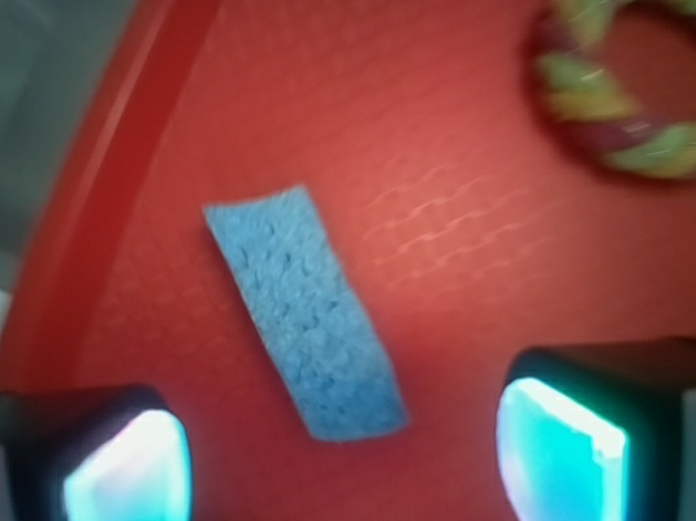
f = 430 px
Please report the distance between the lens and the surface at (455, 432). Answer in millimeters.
The camera is 121mm from the surface at (455, 432).
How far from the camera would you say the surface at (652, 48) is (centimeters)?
About 13.6cm from the camera.
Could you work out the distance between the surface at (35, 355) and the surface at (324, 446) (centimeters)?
I get 8.2cm.
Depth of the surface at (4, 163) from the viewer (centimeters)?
The surface at (4, 163) sits about 12.7cm away.
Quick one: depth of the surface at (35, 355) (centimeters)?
About 11.0cm from the camera.
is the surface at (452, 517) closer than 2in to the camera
no
